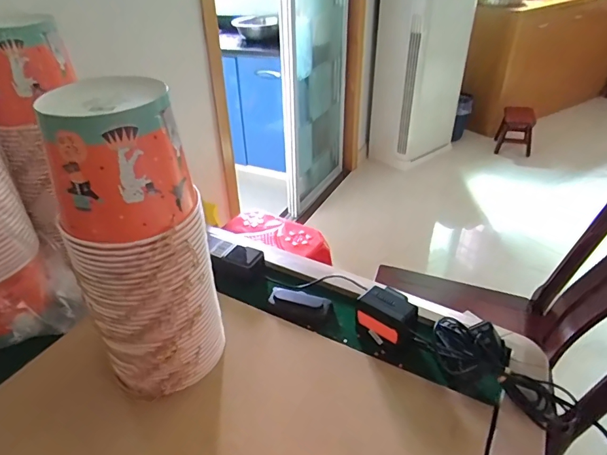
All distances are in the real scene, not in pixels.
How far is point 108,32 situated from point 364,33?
178.8cm

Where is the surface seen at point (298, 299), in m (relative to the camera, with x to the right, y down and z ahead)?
(-0.010, 0.117, 0.689)

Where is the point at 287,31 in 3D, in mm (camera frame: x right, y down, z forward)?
(-75, -861, 1862)

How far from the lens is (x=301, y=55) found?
196.2 centimetres

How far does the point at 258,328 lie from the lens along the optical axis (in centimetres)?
64.5

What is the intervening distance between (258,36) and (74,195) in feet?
7.480

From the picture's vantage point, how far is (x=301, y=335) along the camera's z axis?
2.108 feet

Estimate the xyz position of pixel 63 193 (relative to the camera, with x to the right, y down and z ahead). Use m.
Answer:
(-0.245, -0.034, 0.411)

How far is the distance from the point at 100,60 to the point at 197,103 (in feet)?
1.024

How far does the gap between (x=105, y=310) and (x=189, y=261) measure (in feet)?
0.380

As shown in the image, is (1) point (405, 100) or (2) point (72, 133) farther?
(1) point (405, 100)

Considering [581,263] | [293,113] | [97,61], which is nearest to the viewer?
[581,263]

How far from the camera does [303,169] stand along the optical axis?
7.646 ft

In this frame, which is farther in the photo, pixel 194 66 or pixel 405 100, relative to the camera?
pixel 405 100

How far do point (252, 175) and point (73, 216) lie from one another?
7.380ft

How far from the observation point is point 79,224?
0.417 metres

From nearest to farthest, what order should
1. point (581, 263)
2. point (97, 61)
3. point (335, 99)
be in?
point (581, 263), point (97, 61), point (335, 99)

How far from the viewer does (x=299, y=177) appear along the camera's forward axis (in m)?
2.294

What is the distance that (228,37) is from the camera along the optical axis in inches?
101.72

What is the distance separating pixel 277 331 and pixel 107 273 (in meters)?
0.284

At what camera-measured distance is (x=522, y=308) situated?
1.172 m

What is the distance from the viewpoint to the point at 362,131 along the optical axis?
2.789m

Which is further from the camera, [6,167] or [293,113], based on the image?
[293,113]
